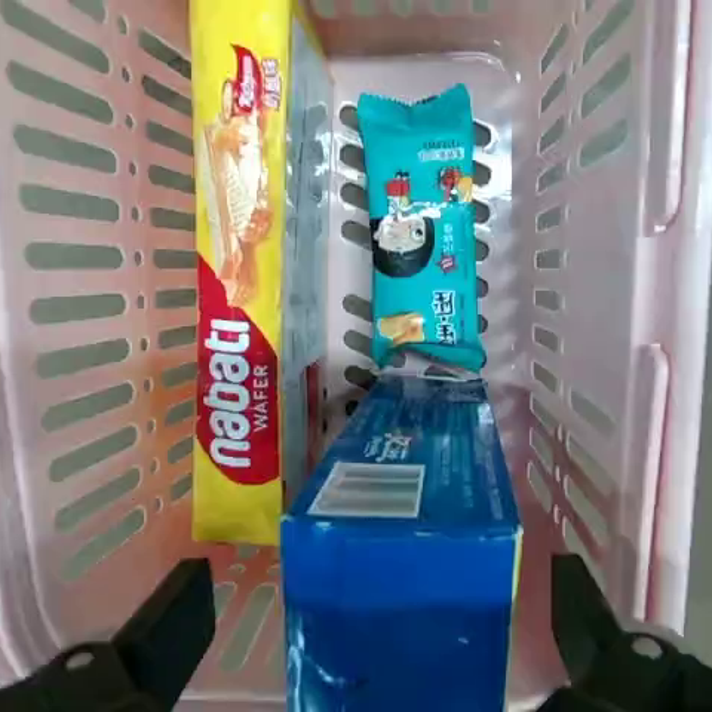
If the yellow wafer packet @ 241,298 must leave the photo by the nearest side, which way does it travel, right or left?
left
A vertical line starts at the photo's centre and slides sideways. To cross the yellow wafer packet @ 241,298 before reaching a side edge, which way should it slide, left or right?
left
